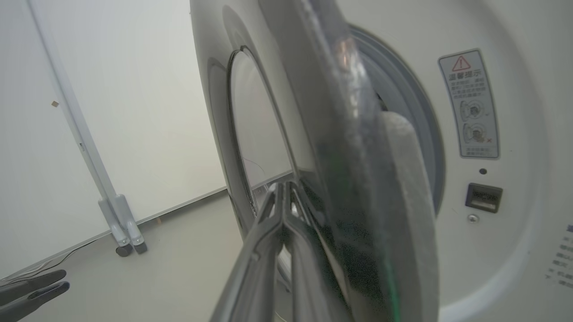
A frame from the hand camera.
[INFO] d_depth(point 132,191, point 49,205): 22.6 centimetres
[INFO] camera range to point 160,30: 101.2 centimetres
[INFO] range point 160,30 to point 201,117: 44.2 centimetres
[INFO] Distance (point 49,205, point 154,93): 62.9 centimetres
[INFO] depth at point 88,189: 93.6 centimetres
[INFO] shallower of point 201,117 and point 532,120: point 532,120
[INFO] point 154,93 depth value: 105.1 centimetres
